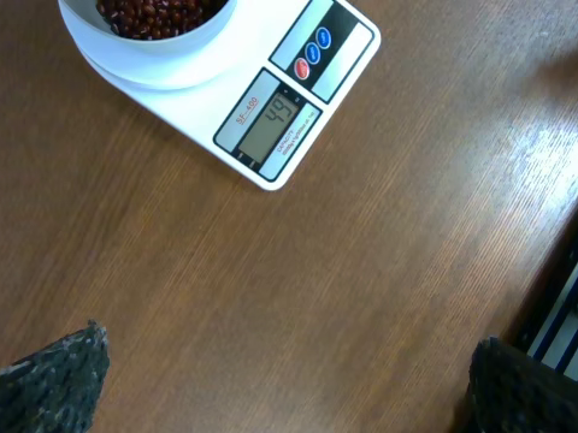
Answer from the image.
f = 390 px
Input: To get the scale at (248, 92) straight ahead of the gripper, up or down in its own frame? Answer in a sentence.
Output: For pointing at the scale at (248, 92), the required vertical shift in gripper coordinates is up.
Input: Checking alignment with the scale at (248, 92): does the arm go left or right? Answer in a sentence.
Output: To line up with the scale at (248, 92), the gripper must shift left.
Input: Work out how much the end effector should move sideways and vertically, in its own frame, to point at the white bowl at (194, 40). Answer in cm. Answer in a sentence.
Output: To line the gripper up with the white bowl at (194, 40) in its own frame, it should move 6.2 centimetres to the left and 6.5 centimetres up.
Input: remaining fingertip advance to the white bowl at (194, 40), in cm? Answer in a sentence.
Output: The forward distance from the fingertips along the gripper's axis to the white bowl at (194, 40) is 19.4 centimetres.
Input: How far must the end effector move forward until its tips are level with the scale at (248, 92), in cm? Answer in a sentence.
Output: The along-axis distance from the fingertips to the scale at (248, 92) works out to 22.9 centimetres.
